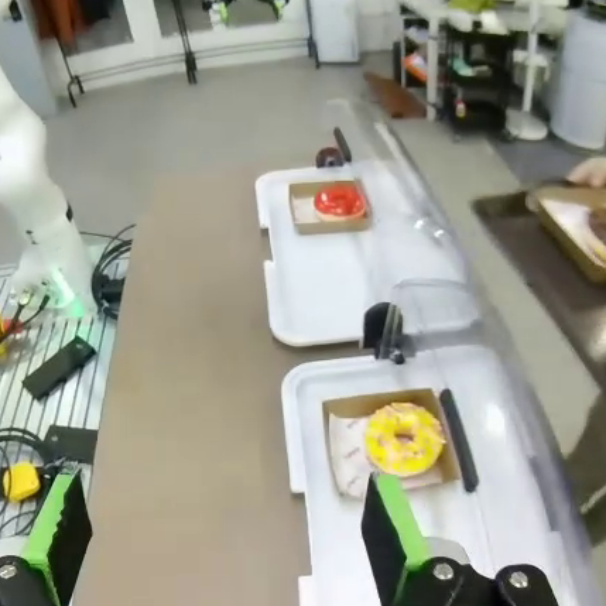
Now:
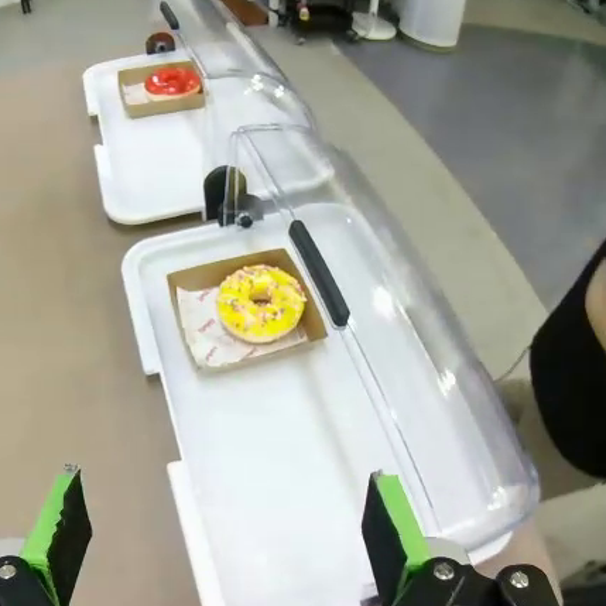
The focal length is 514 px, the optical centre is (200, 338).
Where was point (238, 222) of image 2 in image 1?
[391, 358]
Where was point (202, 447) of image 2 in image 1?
[331, 563]
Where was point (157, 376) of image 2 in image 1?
[302, 495]
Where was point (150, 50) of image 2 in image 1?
[320, 164]
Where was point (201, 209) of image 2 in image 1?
[358, 339]
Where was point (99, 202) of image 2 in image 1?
[265, 318]
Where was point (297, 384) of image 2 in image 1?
[425, 520]
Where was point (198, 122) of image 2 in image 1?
[362, 245]
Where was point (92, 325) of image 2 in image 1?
[249, 437]
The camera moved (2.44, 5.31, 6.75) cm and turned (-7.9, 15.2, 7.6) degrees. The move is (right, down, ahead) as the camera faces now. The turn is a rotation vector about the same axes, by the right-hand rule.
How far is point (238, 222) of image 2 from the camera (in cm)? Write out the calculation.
Match in image 1: (391, 358)
Lens distortion: too large to triangulate
Depth ≈ 58.9 cm
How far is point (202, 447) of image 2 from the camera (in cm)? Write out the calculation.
Match in image 1: (331, 563)
Lens distortion: too large to triangulate
Depth ≈ 48.0 cm
